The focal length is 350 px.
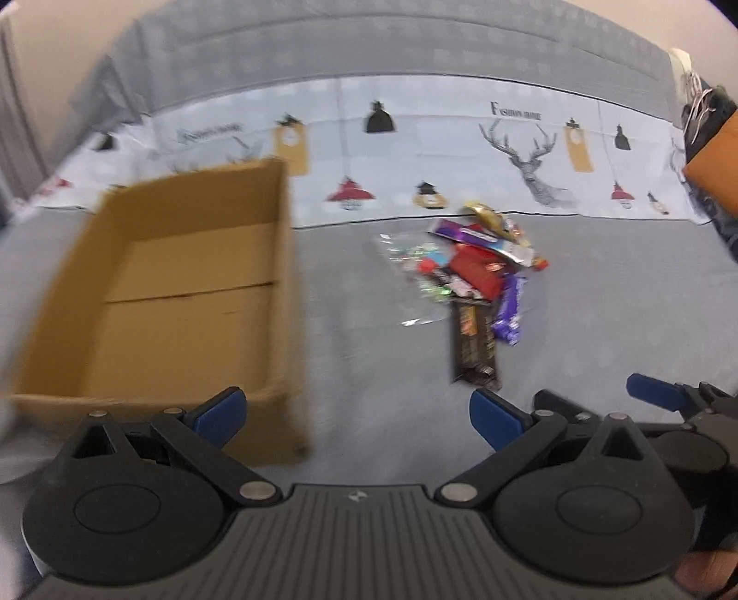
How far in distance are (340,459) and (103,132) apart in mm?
752

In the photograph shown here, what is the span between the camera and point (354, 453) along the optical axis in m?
0.307

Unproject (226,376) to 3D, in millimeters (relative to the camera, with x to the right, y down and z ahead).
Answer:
(-140, 71, 337)

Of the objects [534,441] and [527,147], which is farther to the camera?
[527,147]

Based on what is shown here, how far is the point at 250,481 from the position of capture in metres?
0.062

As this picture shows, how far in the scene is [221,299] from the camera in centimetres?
39.7

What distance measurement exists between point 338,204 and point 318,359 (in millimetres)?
298

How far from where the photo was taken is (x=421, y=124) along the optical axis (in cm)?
58.4

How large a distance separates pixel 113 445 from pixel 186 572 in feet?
0.152

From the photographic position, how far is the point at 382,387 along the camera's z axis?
1.157ft

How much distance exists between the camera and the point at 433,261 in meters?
0.465

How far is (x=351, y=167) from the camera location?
59.3cm

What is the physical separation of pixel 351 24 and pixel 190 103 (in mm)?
344

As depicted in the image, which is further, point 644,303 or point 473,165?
point 473,165

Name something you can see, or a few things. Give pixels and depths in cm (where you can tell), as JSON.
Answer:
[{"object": "red pack", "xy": [475, 272], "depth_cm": 44.3}, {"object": "clear bag", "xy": [410, 263]}, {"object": "purple bar", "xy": [510, 309], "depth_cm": 40.4}, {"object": "orange cushion", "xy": [712, 162]}, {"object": "dark brown bar", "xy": [475, 351], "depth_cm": 36.4}, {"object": "open empty cardboard box", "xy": [185, 299], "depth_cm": 39.5}]

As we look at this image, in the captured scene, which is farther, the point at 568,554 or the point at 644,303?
the point at 644,303

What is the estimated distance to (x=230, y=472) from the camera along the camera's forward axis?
0.065 m

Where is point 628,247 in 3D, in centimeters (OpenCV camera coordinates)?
(51.7, -11.9, 50.7)
